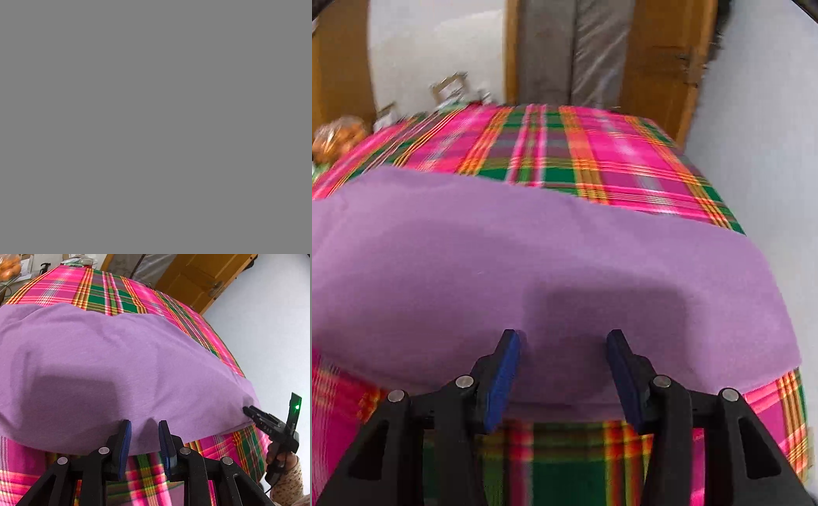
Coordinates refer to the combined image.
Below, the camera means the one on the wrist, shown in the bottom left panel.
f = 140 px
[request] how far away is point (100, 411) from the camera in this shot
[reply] That's 0.109 m.
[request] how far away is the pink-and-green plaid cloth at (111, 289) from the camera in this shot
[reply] That's 0.299 m.
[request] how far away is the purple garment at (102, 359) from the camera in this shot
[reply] That's 0.135 m.
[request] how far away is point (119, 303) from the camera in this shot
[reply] That's 0.266 m.
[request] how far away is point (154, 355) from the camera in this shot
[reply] That's 0.193 m.
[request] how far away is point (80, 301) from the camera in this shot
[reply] That's 0.204 m.
